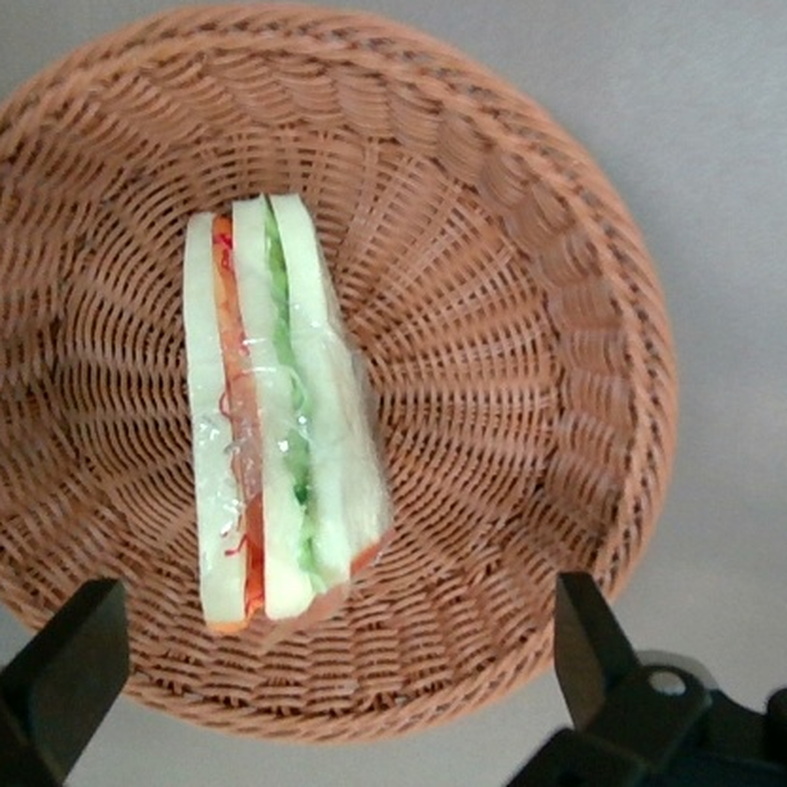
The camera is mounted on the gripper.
Input: Any idea how wide the sandwich at (288, 466) is? Use centimetres.
Output: 5.8 centimeters.
Input: What's the length of the vector from the sandwich at (288, 466) to the basket weave at (498, 286)? Use centimetres.
Output: 11.8 centimeters.
Input: how far away is the sandwich at (288, 466) from the camera in this shot
Use centimetres.
Output: 22.6 centimeters.
